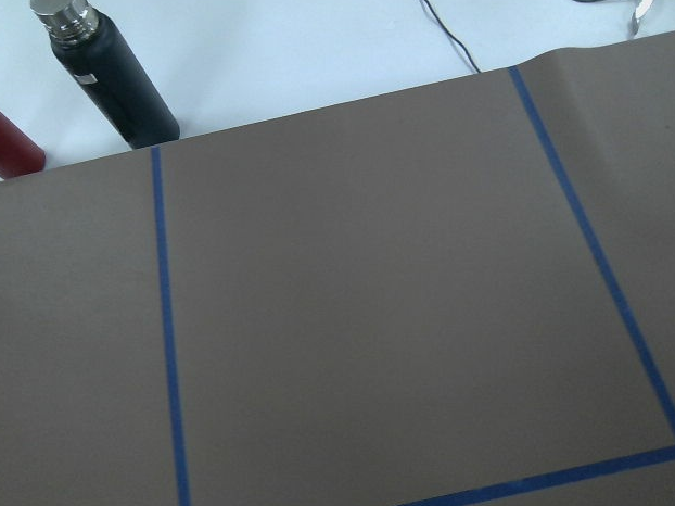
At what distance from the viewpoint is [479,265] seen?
1.513 feet

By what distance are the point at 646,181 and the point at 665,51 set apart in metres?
0.16

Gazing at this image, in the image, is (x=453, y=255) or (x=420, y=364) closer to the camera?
(x=420, y=364)

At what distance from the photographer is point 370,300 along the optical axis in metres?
0.46

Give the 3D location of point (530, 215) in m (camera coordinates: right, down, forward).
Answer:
(0.181, -0.035, 0.475)

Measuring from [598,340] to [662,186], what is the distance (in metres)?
0.17

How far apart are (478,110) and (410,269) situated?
0.19 meters

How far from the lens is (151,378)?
44.9 centimetres

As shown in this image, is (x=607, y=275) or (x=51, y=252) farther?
(x=51, y=252)

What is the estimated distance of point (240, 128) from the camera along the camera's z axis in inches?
21.49

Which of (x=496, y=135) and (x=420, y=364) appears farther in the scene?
(x=496, y=135)

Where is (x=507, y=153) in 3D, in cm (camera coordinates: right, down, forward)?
(16.8, -9.9, 50.3)

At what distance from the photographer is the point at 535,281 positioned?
0.45 metres

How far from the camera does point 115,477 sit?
16.51 inches

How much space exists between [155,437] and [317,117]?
0.35m

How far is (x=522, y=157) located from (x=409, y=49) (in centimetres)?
26.6

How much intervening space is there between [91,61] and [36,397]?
0.33 meters

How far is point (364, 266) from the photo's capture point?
1.546ft

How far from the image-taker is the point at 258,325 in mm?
459

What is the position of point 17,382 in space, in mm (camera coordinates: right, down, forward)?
(-294, 119, 459)

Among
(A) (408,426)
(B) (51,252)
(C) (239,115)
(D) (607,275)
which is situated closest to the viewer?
(A) (408,426)

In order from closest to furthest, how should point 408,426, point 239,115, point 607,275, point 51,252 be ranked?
point 408,426 → point 607,275 → point 51,252 → point 239,115

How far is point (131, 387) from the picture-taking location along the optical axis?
44.8cm
